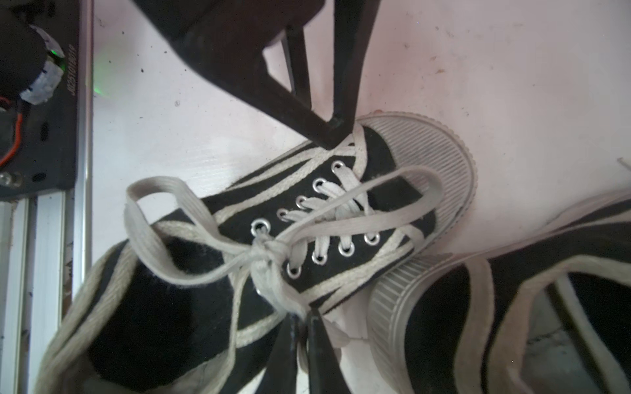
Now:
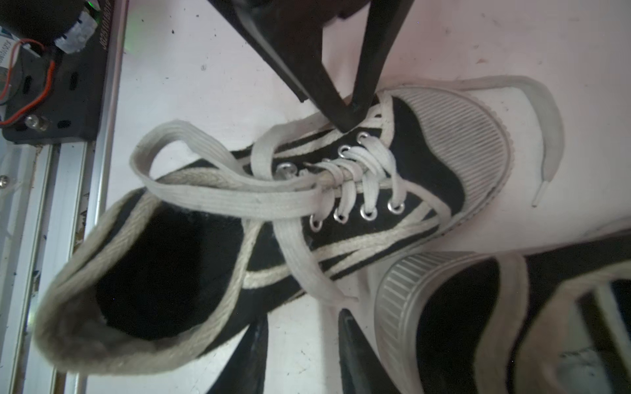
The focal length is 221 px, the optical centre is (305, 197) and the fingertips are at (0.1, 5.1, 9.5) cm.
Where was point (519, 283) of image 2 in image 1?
[486, 289]
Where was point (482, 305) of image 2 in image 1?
[457, 313]
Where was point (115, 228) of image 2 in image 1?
[101, 287]
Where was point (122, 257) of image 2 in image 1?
[113, 313]
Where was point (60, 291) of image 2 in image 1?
[57, 362]
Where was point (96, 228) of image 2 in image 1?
[83, 288]
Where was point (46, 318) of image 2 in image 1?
[48, 391]
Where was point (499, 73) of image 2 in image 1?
[457, 81]
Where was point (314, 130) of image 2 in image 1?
[289, 162]
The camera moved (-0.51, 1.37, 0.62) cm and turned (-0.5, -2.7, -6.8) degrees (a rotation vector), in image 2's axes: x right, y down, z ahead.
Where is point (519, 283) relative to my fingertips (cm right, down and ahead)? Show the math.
In image 1: (486, 289)
Lens distortion: small
Without the rotation = (486, 289) rotated by (0.5, 2.7, 6.8) degrees = (491, 312)
Shift in y = 312 − 283 = 29 px
Pixels from centre = 312 − 197 = 115 px
Depth = (focal length × move down − pixels from centre × move ahead) ÷ shift = (221 × 1.37 − 115 × 0.62) ÷ 29 = (302.77 − 71.3) ÷ 29 = 231.47 ÷ 29 = 8.0 cm
Right of the camera ≈ 7.8 cm
Down from the camera ≈ 2.9 cm
From the fingertips = (right, down, depth) − fingertips = (7.8, 2.9, 8.0) − (0.1, 5.1, 9.5) = (7.7, -2.2, -1.5) cm
Between the fingers? no
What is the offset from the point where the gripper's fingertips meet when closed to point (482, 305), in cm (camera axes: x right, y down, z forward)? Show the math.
In image 1: (457, 313)
Lens distortion: small
Without the rotation = (457, 313) rotated by (0.5, 2.7, 6.8) degrees = (457, 333)
Shift in y = 333 − 305 = 28 px
Pixels from centre = 333 − 197 = 136 px
Depth = (focal length × move down − pixels from centre × move ahead) ÷ shift = (221 × 1.37 − 136 × 0.62) ÷ 28 = (302.77 − 84.32) ÷ 28 = 218.45 ÷ 28 = 7.8 cm
Right of the camera ≈ 6.3 cm
Down from the camera ≈ 3.6 cm
From the fingertips = (right, down, depth) − fingertips = (6.3, 3.6, 7.8) − (0.1, 5.1, 9.5) = (6.2, -1.5, -1.7) cm
Between the fingers? no
